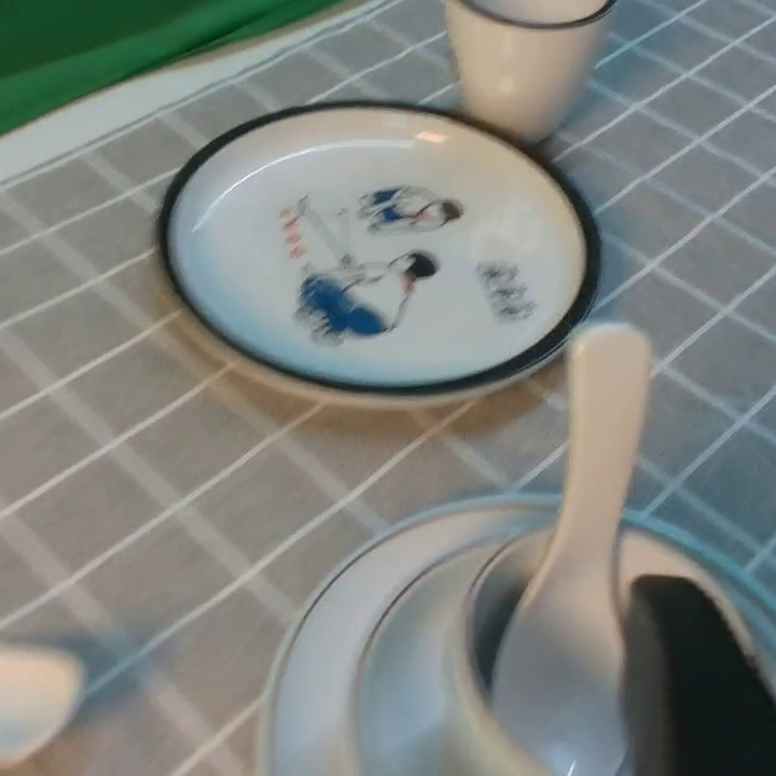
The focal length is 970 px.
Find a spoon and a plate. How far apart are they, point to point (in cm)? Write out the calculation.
Spoon: at (560, 653), depth ~ 25.1 cm
Plate: at (384, 249), depth ~ 44.2 cm
Offset across the image ~ 14.2 cm
Depth offset = 44.2 - 25.1 = 19.1 cm
Total distance = sqrt(offset across the image**2 + depth offset**2) = sqrt(14.2**2 + 19.1**2) = 23.8 cm
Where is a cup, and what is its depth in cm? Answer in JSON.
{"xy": [527, 41], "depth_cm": 43.4}
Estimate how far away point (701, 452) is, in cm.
38.5
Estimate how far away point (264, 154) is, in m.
0.462
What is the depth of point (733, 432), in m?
0.392
